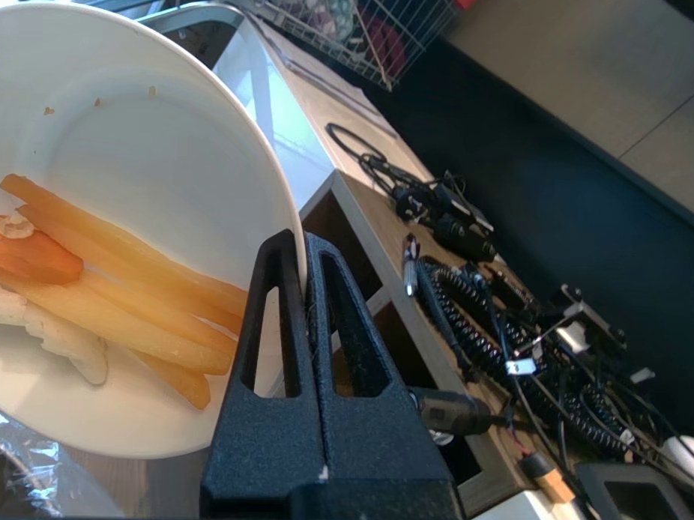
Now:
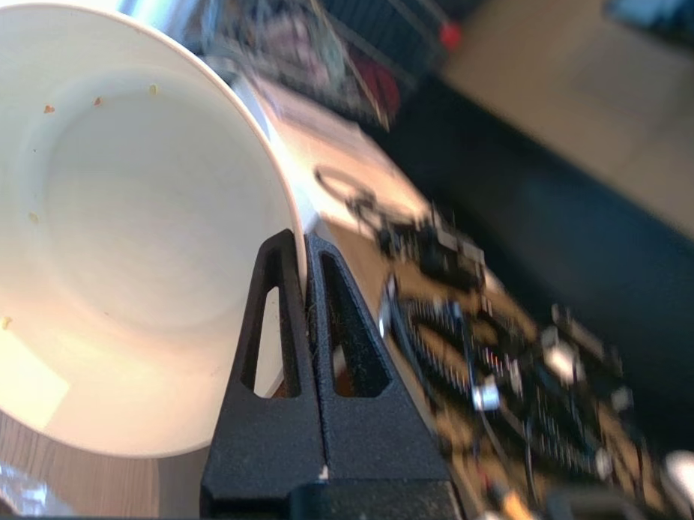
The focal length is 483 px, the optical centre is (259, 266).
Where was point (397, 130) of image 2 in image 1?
[400, 91]
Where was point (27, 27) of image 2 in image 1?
moved
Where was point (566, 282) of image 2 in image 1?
[567, 257]
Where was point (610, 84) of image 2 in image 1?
[630, 55]
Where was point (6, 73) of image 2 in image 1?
moved
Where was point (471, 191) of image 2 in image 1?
[474, 160]
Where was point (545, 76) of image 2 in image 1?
[562, 44]
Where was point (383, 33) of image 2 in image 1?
out of view
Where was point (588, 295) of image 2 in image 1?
[589, 270]
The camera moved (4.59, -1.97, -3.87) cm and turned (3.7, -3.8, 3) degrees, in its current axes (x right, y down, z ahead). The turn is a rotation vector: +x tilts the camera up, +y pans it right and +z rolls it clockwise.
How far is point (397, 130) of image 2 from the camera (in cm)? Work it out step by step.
Match in image 1: (400, 91)
Lens distortion: small
Without the rotation = (400, 91) rotated by (-3.7, 3.8, -3) degrees = (423, 114)
Shift in x = 423 - 397 = 26 px
Pixels from centre = 423 - 259 = 164 px
Depth = (focal length * move right - pixels from centre * move ahead) / shift = (483 * 4.59 - 164 * (-3.87)) / 26 = (2216.97 - (-634.68)) / 26 = 2851.65 / 26 = 109.7 cm
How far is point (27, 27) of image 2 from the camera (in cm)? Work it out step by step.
Match in image 1: it moved, so can't triangulate
Depth ≈ 11.4 cm
